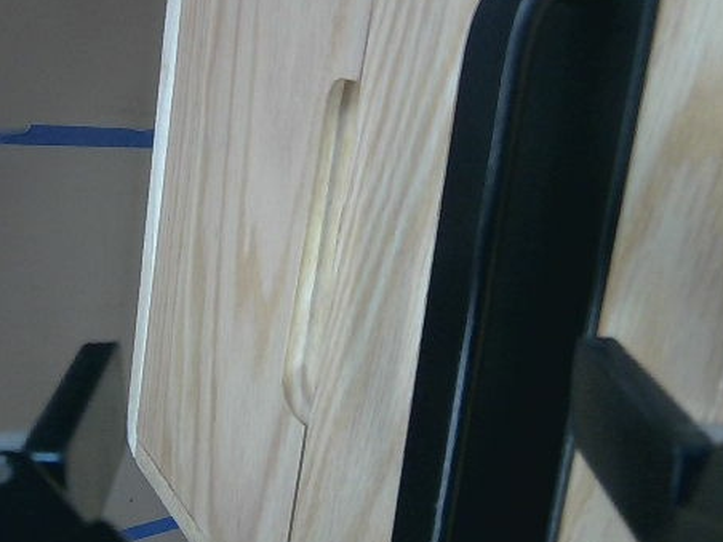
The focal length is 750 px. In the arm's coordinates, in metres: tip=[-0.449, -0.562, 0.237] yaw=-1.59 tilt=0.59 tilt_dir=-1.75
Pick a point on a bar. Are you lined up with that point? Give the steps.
Bar: pixel (487, 280)
Where the gripper would land: (48, 142)
Gap right in the picture ≈ 0.023 m
Gap up in the picture ≈ 0.019 m, after correcting for the viewing angle (in raw pixels, the point is below the landing spot)
Picture right, in the arm's axes = (cos(yaw), sin(yaw)) = (cos(-1.59), sin(-1.59)) = (-0.019, -1.000)
Picture up, in the arm's axes = (-sin(yaw), cos(yaw)) = (1.000, -0.019)
Move = gap right × picture right + gap up × picture up = 0.023 × (-0.019, -1.000) + 0.019 × (1.000, -0.019) = (0.019, -0.023) m
Target = tip + move = (-0.449, -0.562) + (0.019, -0.023) = (-0.430, -0.585) m
Length of the move = √(0.019² + (-0.023)²) = 0.030 m
Lined up (within 0.02 m)? 0.030 ≥ 0.02, so no
